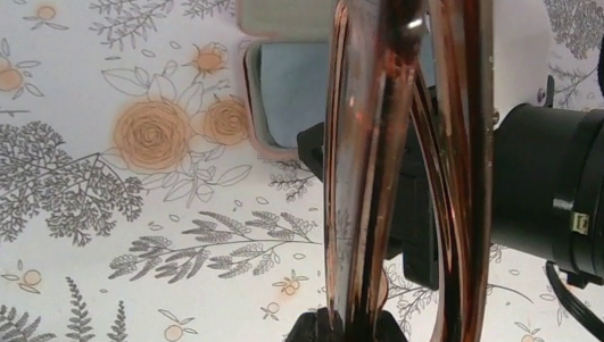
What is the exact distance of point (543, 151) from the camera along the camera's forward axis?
0.159 m

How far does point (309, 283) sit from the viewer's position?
0.898ft

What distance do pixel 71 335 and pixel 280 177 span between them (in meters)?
0.130

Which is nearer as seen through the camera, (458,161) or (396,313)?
(458,161)

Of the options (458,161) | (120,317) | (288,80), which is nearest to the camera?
(458,161)

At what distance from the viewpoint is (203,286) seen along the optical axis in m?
0.264

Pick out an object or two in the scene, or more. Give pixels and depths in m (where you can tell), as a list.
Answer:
- open pink case [275,38]: 0.295 m
- folded sunglasses [387,174]

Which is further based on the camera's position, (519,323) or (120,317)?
(519,323)

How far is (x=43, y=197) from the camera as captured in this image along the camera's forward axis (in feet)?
0.844

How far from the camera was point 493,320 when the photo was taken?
291 millimetres

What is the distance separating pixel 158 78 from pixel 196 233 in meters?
0.089

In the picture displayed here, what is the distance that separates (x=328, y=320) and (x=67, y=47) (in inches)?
9.68

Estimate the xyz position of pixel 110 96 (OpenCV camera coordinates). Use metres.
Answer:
(-0.103, -0.041, 0.273)

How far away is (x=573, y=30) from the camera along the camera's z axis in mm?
347

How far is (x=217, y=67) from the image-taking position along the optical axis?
0.288 m

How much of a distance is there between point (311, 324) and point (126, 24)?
247 millimetres

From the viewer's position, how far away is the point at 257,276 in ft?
0.885

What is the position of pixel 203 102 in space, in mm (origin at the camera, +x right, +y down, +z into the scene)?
(-55, -39, 283)
